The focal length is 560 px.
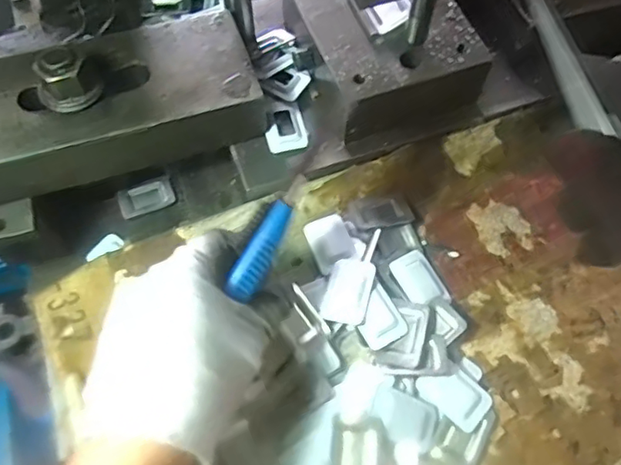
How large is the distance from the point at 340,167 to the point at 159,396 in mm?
192

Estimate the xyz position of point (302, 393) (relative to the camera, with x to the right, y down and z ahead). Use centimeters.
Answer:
(-0.5, 9.0, 31.4)

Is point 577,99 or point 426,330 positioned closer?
point 577,99

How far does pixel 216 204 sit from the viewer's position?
0.393 meters

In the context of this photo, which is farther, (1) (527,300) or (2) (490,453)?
(1) (527,300)

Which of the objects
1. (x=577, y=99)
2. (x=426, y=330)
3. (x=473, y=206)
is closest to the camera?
(x=577, y=99)

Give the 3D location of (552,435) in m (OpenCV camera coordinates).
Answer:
(0.138, 0.116, 0.322)

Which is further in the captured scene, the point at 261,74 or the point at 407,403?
the point at 261,74

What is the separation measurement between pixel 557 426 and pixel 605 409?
32 millimetres

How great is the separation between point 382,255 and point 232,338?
13.2 centimetres

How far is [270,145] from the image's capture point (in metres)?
0.374

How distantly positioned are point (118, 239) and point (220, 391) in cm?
20.0

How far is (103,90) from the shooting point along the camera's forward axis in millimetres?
343

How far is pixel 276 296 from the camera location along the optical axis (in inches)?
12.24

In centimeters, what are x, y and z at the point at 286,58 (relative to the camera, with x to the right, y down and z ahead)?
(-1.7, -12.0, 38.9)

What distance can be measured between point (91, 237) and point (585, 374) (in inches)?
13.38

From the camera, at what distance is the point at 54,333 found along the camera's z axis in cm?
33.1

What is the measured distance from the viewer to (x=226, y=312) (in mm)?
272

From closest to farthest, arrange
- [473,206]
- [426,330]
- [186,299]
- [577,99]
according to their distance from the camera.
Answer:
[186,299], [577,99], [426,330], [473,206]

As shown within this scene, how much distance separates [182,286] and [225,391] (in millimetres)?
53

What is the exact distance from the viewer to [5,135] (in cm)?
32.2

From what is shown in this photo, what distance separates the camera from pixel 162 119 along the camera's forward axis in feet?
1.096

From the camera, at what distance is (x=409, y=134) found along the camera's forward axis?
1.254 ft
